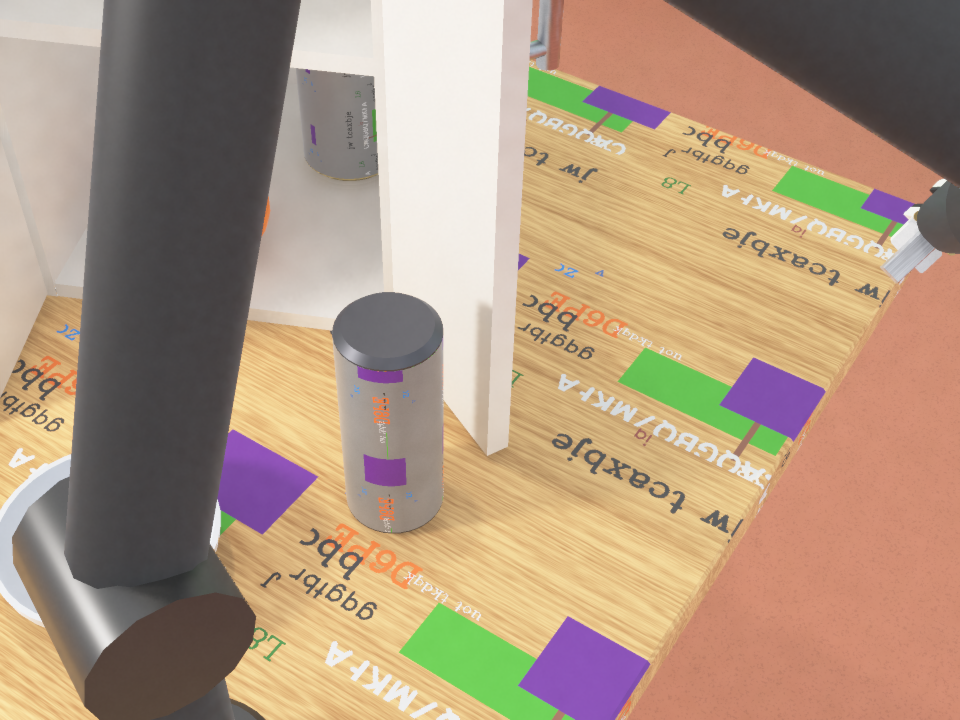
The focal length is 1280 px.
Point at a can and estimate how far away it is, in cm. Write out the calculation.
Pixel: (391, 409)
Endpoints: (339, 412), (443, 412)
Span in the image = 443 - 339 = 104 px
Actual span ≈ 5.1 cm
Distance = focal length * actual span / span in the image = 1280 * 5.1 / 104 = 62.8 cm
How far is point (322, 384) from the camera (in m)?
0.760
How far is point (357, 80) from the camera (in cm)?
81.9
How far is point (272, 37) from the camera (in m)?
0.311
